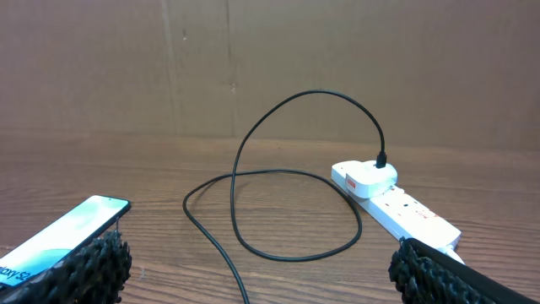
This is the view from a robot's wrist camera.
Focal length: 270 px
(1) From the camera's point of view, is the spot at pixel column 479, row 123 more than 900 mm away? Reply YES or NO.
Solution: NO
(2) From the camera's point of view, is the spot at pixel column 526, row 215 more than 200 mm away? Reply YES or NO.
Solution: YES
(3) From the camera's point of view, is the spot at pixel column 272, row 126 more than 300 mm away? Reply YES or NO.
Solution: YES
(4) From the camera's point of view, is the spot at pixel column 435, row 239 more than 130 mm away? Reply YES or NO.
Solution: YES
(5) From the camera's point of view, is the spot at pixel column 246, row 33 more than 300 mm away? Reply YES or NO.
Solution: YES
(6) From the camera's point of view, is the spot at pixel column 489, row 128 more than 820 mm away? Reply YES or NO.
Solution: NO
